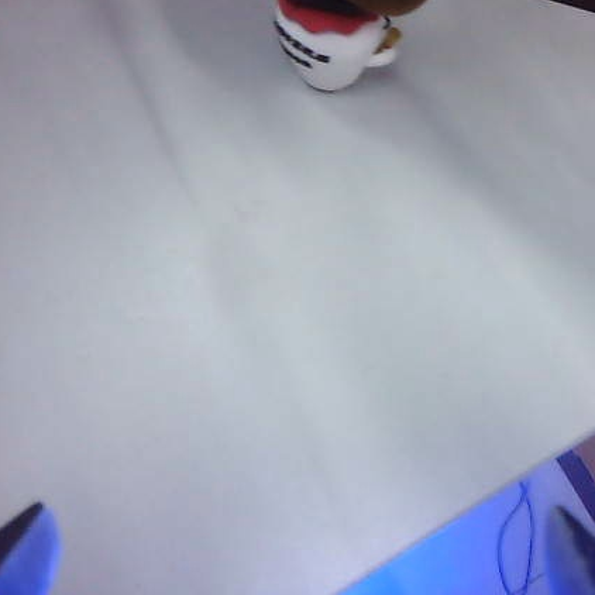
Teleop question: on the wrist feed, do I drive up or down to aim at the doll @ (326, 48)?

up

How far forward, along the gripper's axis, is the doll @ (326, 48) from the tips of the jaws? I need it in centimeters. Digits only.

24.5

